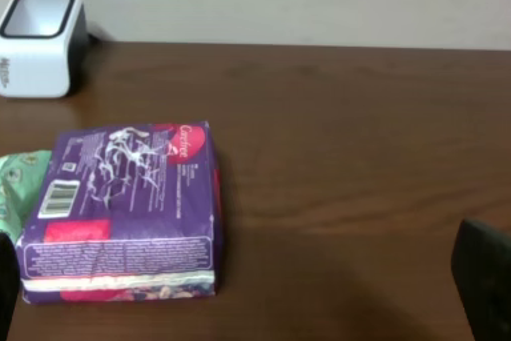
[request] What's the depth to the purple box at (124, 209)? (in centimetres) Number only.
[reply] 25.7
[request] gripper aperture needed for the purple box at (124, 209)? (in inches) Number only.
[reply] 4.4
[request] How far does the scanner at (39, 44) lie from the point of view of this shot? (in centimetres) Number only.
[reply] 44.8
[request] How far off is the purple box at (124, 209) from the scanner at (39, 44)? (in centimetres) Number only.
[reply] 26.6
